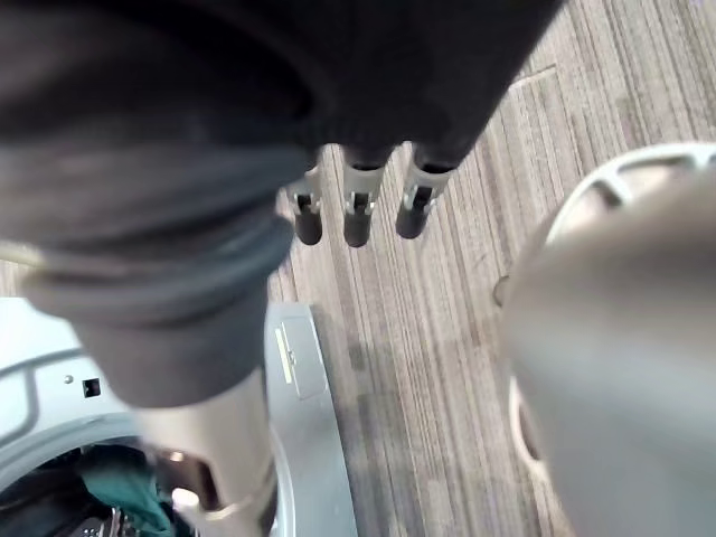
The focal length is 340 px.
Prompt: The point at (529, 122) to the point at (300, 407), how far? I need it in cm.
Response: 57.2 centimetres.

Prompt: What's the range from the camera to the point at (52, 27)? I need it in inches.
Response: 1.3 inches.

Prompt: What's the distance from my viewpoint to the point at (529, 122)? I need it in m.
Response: 0.501 metres.

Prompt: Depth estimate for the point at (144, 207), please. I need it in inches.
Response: 1.7 inches.

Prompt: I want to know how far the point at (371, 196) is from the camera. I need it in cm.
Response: 14.1 centimetres.

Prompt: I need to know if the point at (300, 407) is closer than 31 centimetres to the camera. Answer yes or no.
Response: No.

